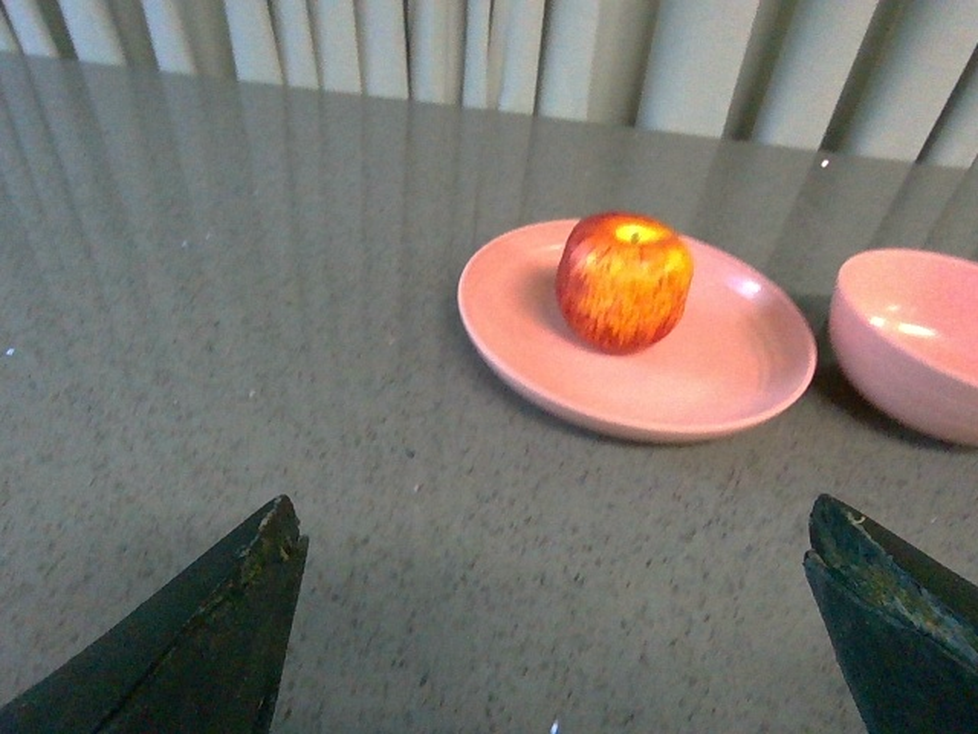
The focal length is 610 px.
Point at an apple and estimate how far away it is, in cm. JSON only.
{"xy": [627, 266], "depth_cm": 29.5}
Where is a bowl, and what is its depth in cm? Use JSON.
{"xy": [905, 305], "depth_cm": 36.4}
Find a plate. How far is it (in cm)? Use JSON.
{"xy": [735, 363], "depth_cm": 33.6}
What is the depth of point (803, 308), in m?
0.40
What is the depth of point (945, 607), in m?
0.07
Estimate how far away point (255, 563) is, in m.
0.08
